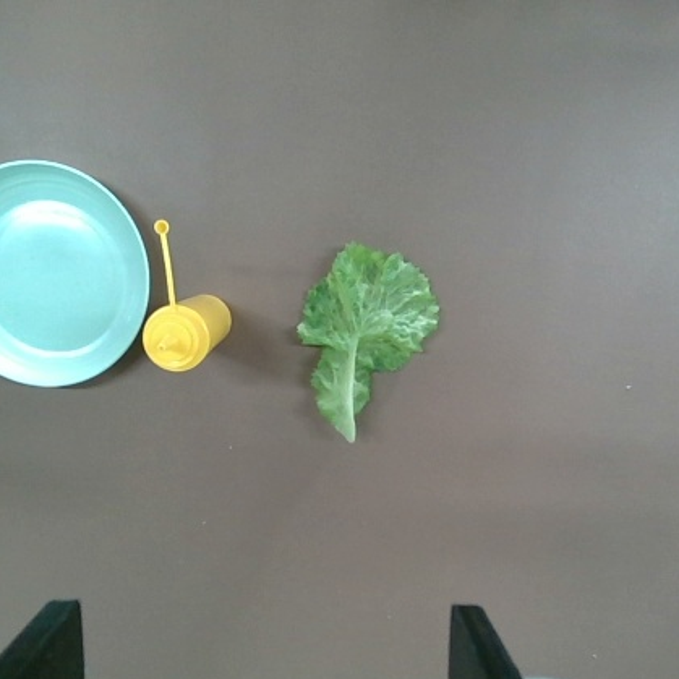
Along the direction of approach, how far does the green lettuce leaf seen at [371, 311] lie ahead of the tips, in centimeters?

Around 41.0 cm

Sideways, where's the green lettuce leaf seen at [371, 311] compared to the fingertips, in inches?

2.6 in to the right

